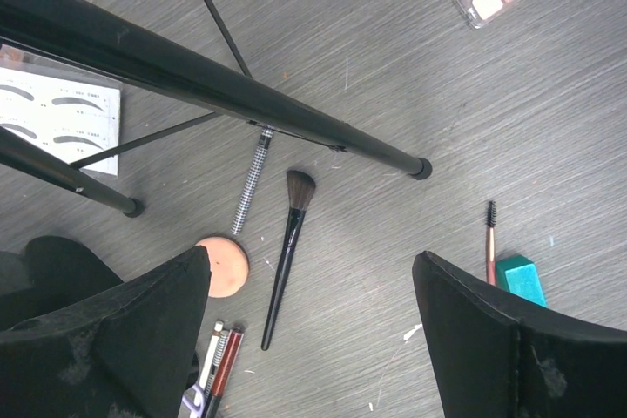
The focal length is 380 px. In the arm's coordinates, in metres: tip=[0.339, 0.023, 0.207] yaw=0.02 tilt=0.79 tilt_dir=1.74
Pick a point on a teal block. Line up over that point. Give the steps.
Teal block: pixel (518, 278)
Going straight down, the gripper lands at: (344, 213)
Error right in the picture ≈ 0.144 m
Error up in the picture ≈ -0.049 m
Picture right, in the arm's axes = (cos(yaw), sin(yaw)) = (cos(0.02), sin(0.02)) = (1.000, 0.020)
Picture up, in the arm's axes = (-sin(yaw), cos(yaw)) = (-0.020, 1.000)
Move = error right · picture right + error up · picture up = 0.144 · (1.000, 0.020) + (-0.049) · (-0.020, 1.000) = (0.145, -0.046) m
Target = tip + move = (0.339, 0.023) + (0.145, -0.046) = (0.484, -0.023) m
Distance to move = √(0.145² + (-0.046)²) = 0.152 m
Lined up before moving (within 0.02 m)? 0.152 ≥ 0.02, so no
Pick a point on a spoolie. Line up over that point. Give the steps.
Spoolie: pixel (492, 204)
Going straight down, the gripper lands at: (344, 213)
Error right in the picture ≈ 0.126 m
Error up in the picture ≈ 0.010 m
Picture right, in the arm's axes = (cos(yaw), sin(yaw)) = (cos(0.02), sin(0.02)) = (1.000, 0.020)
Picture up, in the arm's axes = (-sin(yaw), cos(yaw)) = (-0.020, 1.000)
Move = error right · picture right + error up · picture up = 0.126 · (1.000, 0.020) + 0.010 · (-0.020, 1.000) = (0.126, 0.013) m
Target = tip + move = (0.339, 0.023) + (0.126, 0.013) = (0.465, 0.036) m
Distance to move = √(0.126² + 0.013²) = 0.127 m
Lined up before moving (within 0.02 m)? 0.127 ≥ 0.02, so no
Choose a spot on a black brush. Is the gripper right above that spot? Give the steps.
Black brush: pixel (300, 183)
Going straight down, the gripper lands at: (344, 213)
Error right in the picture ≈ -0.039 m
Error up in the picture ≈ 0.028 m
Picture right, in the arm's axes = (cos(yaw), sin(yaw)) = (cos(0.02), sin(0.02)) = (1.000, 0.020)
Picture up, in the arm's axes = (-sin(yaw), cos(yaw)) = (-0.020, 1.000)
Move = error right · picture right + error up · picture up = -0.039 · (1.000, 0.020) + 0.028 · (-0.020, 1.000) = (-0.040, 0.027) m
Target = tip + move = (0.339, 0.023) + (-0.040, 0.027) = (0.299, 0.050) m
Distance to move = √((-0.040)² + 0.027²) = 0.048 m
Lined up (within 0.02 m)? 0.048 ≥ 0.02, so no
